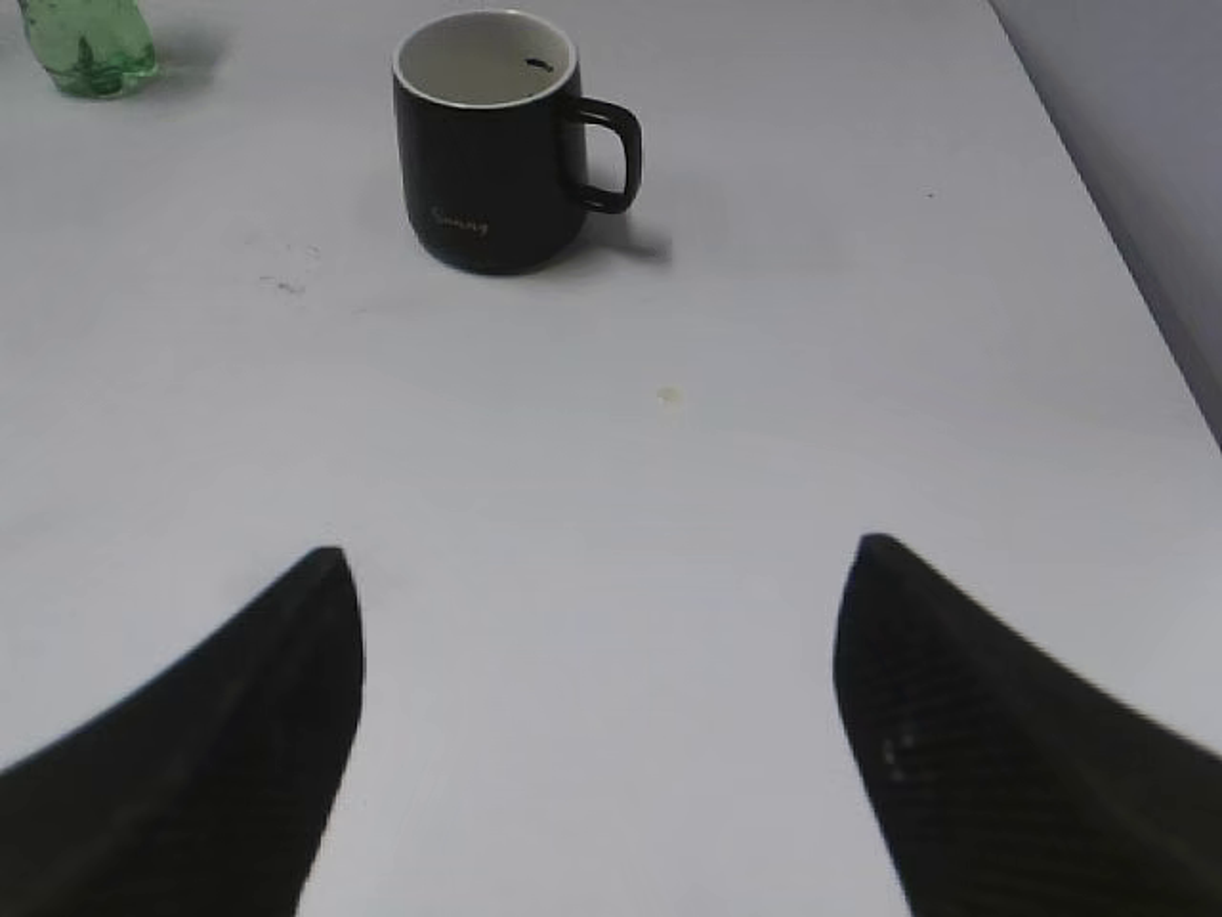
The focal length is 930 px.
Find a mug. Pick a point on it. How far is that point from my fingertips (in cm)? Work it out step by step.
Where the fingertips would meet: at (606, 620), depth: about 12.1 cm
Mug: at (493, 115), depth: about 37.9 cm
Forward = object depth - fingertip depth = 37.9 - 12.1 = 25.8 cm
Right of the fingertips: about -4.8 cm
Down from the fingertips: about -15.0 cm
Straight-line distance = sqrt(forward^2 + right^2 + down^2) = sqrt(25.8^2 + (-4.8)^2 + (-15.0)^2) = 30.2 cm
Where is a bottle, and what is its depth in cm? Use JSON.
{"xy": [90, 42], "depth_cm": 48.8}
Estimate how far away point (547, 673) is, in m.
0.324
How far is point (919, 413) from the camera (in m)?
0.399
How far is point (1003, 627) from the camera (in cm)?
9.6
